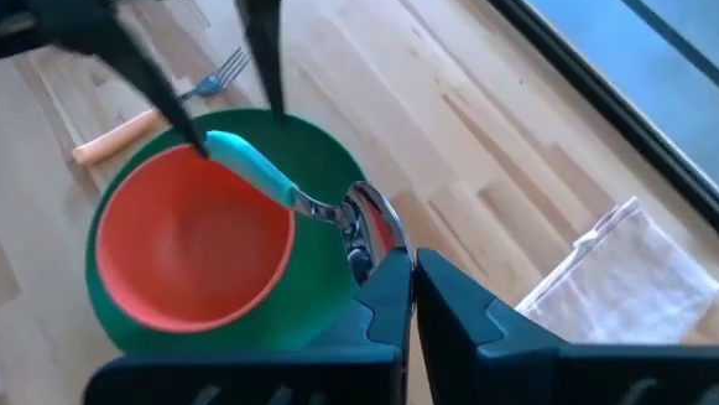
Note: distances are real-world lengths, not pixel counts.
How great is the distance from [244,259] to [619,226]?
1.200ft

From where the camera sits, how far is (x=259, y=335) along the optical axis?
358 millimetres

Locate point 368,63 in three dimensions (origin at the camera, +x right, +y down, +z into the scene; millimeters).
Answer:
(11, -162, 468)

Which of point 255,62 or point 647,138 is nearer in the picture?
point 255,62

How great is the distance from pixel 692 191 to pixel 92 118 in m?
0.644

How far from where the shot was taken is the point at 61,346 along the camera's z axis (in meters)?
0.362

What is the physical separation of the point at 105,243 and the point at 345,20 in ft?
1.166

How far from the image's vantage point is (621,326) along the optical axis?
0.364 meters

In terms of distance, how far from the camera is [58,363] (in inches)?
14.04

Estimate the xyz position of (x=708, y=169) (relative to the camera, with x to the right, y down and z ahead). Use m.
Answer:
(1.258, -0.120, 1.376)

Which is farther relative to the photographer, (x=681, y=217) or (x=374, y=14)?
(x=374, y=14)

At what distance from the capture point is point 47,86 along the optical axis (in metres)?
0.452

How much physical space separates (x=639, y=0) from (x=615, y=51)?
32.9cm

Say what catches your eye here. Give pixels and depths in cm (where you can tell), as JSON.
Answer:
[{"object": "teal handle", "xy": [256, 171]}, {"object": "folded napkin", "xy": [618, 278], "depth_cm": 37.8}]

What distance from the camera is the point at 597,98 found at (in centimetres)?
44.4

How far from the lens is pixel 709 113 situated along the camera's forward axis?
4.786 feet

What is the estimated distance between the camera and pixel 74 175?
0.416 metres

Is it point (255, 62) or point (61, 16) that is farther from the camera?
point (255, 62)
